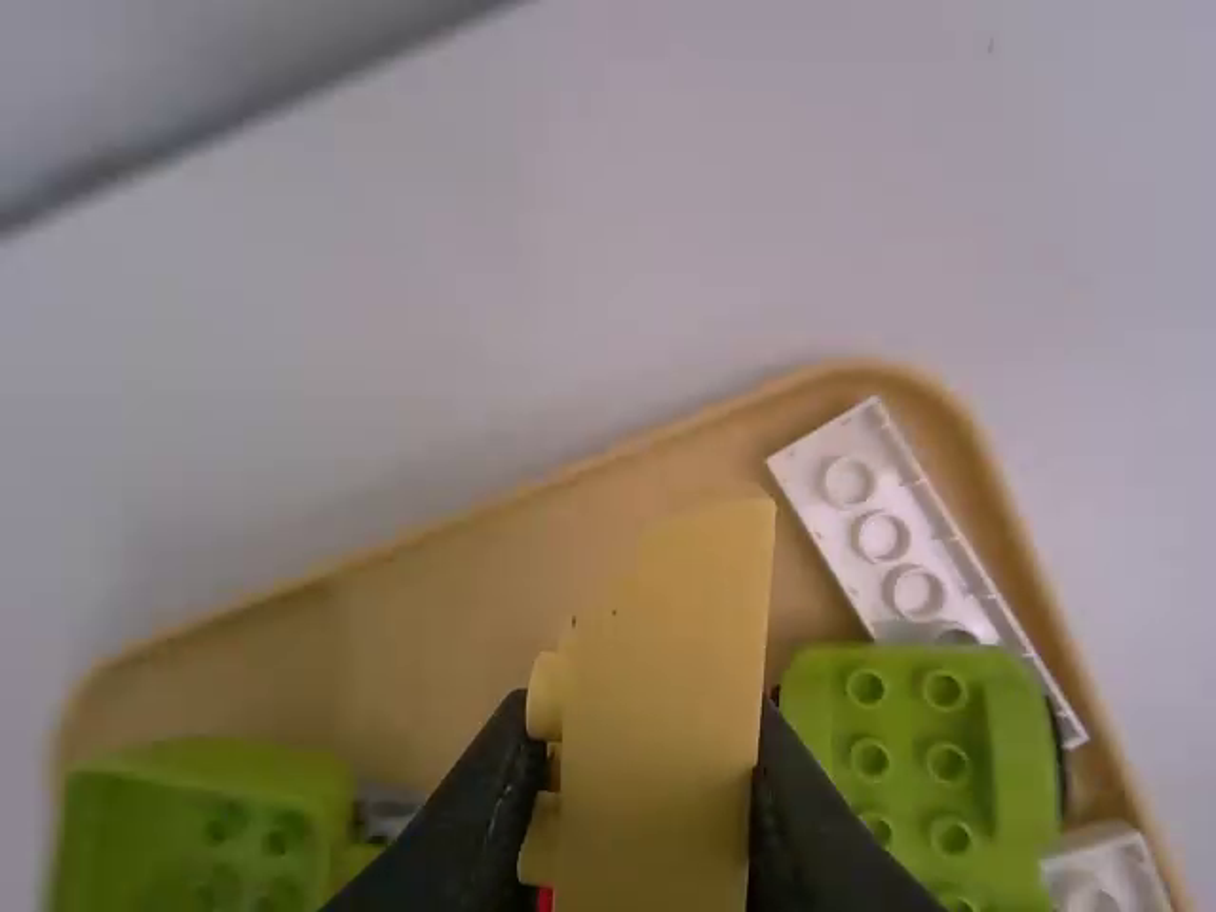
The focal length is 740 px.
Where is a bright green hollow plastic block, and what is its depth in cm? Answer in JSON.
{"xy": [192, 825], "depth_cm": 17.9}
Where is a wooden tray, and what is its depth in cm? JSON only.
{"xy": [377, 660], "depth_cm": 21.4}
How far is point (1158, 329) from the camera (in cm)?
19.9
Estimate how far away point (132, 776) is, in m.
0.18
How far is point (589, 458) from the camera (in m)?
0.20
